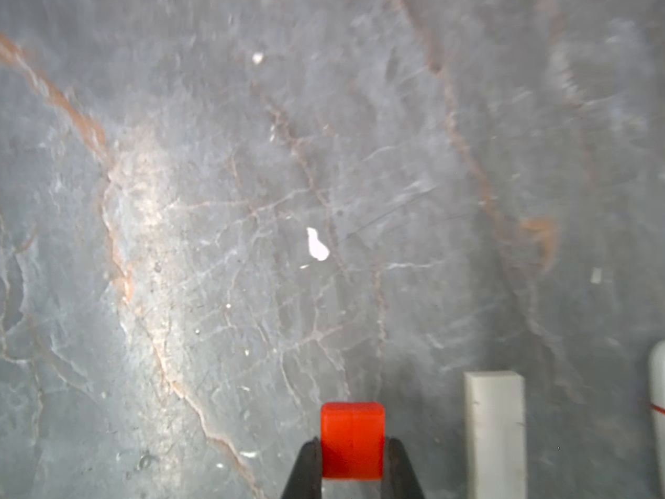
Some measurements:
To grasp the small red cover, what opening width is needed? (Unit: cm) 1.6
Hey, which is nearer the camera, the small red cover or the white block at (495, 390)? small red cover
